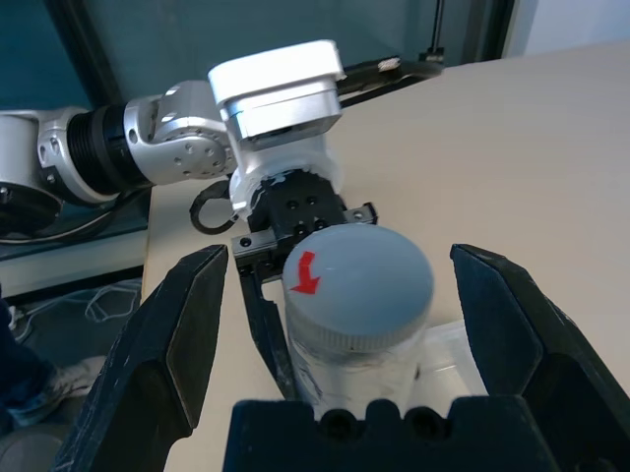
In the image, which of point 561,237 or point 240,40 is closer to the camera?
point 561,237

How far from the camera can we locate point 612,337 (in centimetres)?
29.8

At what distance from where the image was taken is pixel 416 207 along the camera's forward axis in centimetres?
44.3

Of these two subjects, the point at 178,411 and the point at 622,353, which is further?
the point at 622,353

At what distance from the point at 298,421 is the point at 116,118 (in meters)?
0.267

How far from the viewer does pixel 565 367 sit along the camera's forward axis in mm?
74

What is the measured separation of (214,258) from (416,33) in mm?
1315

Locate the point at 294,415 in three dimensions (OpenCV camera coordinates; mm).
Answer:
(-2, 29, 61)

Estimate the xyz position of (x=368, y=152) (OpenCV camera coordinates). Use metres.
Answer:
(0.084, -0.118, 0.550)

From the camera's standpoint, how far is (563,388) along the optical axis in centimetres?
7.4

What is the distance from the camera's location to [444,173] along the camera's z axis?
1.629 feet

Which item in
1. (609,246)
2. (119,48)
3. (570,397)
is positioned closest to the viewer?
(570,397)

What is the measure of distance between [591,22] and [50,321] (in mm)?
1994

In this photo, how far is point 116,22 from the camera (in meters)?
1.076

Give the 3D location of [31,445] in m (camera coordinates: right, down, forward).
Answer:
(-0.271, 0.205, 0.375)

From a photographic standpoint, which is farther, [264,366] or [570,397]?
[264,366]

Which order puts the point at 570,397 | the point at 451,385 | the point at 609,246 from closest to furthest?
the point at 570,397 → the point at 451,385 → the point at 609,246

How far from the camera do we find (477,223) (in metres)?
0.414

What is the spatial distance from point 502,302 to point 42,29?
52.24 inches

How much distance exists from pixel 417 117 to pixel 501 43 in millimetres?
963

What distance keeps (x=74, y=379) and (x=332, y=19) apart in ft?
4.028

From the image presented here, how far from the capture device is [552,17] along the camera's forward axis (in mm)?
1303

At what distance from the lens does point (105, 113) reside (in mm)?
268
